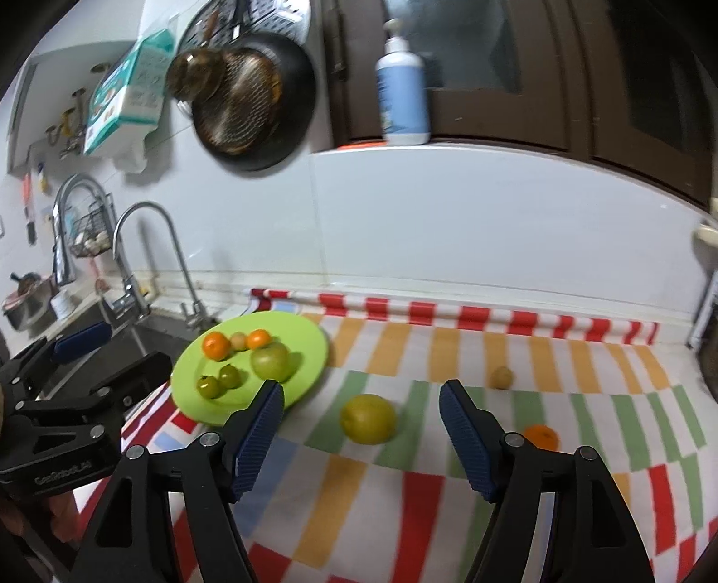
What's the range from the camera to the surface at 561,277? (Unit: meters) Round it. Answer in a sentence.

From the viewpoint of this photo, the surface at 561,277 is 0.32 meters away.

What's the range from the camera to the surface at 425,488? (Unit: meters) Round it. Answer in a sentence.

From the viewpoint of this photo, the surface at 425,488 is 0.19 meters away.

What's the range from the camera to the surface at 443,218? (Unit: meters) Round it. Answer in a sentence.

From the viewpoint of this photo, the surface at 443,218 is 0.35 meters away.

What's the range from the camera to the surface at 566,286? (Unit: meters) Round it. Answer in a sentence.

From the viewpoint of this photo, the surface at 566,286 is 0.33 meters away.

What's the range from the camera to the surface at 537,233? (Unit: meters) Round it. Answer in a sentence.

From the viewpoint of this photo, the surface at 537,233 is 0.31 meters away.

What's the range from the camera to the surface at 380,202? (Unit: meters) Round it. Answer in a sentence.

From the viewpoint of this photo, the surface at 380,202 is 0.36 meters away.

